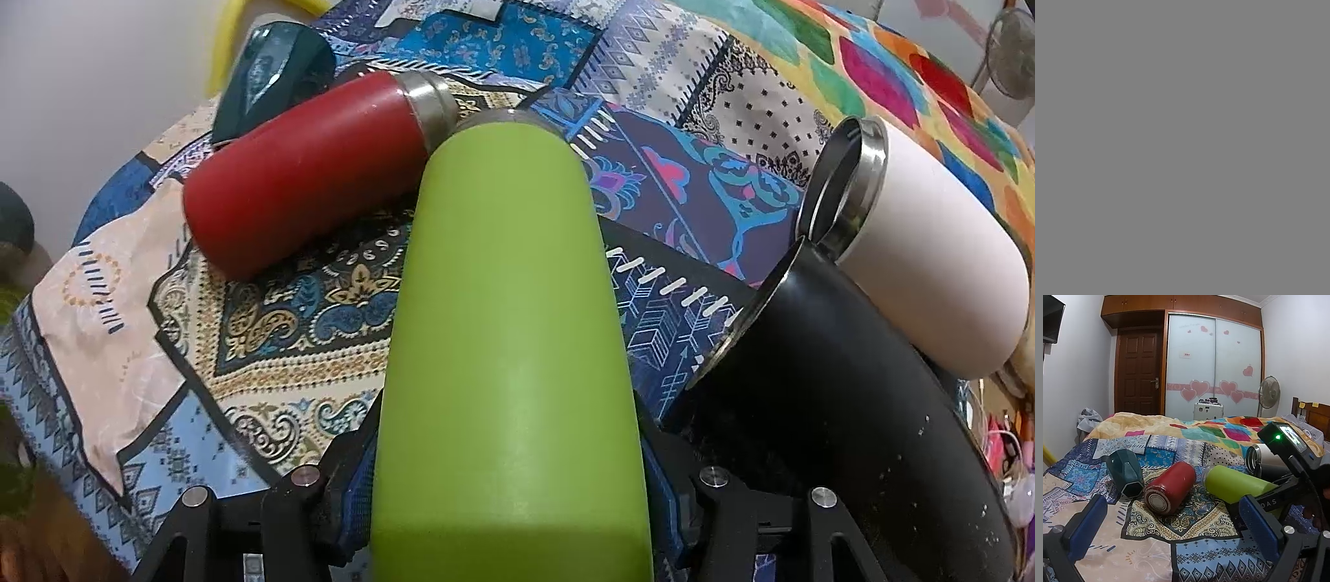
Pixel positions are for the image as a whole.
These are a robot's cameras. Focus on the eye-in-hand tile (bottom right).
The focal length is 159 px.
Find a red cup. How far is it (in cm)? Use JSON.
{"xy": [1170, 488], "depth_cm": 23.8}
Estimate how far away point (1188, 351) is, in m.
1.896
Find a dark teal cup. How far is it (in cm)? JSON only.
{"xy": [1127, 475], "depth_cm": 28.0}
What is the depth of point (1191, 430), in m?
0.754
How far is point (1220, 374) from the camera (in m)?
2.004
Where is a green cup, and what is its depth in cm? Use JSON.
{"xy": [1233, 483], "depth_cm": 26.0}
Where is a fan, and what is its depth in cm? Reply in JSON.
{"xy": [1269, 392], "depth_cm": 158.7}
